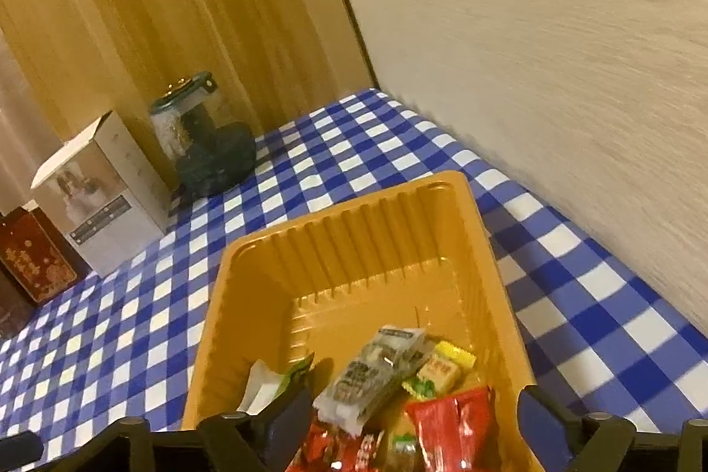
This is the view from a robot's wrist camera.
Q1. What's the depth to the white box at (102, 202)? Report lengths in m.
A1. 0.518

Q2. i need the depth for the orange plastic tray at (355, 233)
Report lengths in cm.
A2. 37.9

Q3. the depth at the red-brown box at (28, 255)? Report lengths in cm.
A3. 52.7

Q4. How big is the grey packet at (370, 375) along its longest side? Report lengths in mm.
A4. 87

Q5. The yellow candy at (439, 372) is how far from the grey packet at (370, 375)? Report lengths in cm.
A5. 4.5

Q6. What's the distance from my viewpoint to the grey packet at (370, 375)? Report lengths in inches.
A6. 11.6

